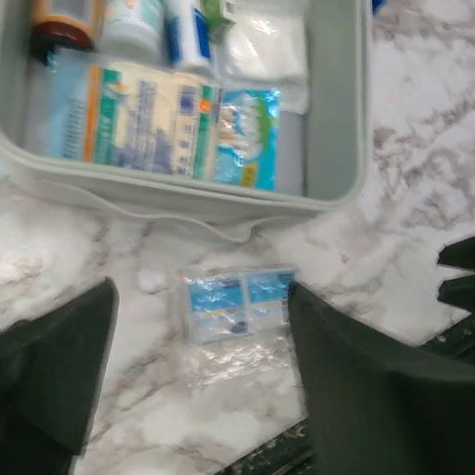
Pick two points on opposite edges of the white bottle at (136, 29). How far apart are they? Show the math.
Physical size: about 4.2 cm
Edges: (103, 27), (162, 32)
Size in pixels = sqrt((162 - 103)^2 + (32 - 27)^2) = 59 px
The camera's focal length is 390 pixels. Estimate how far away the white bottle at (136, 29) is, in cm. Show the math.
Distance = focal length * physical size / size in pixels = 390 * 4.2 / 59 = 27.8 cm
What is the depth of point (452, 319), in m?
0.394
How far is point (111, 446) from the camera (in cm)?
27.4
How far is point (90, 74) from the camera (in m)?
0.274
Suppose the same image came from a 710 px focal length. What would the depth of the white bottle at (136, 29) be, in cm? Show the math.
Distance = focal length * physical size / size in pixels = 710 * 4.2 / 59 = 50.5 cm
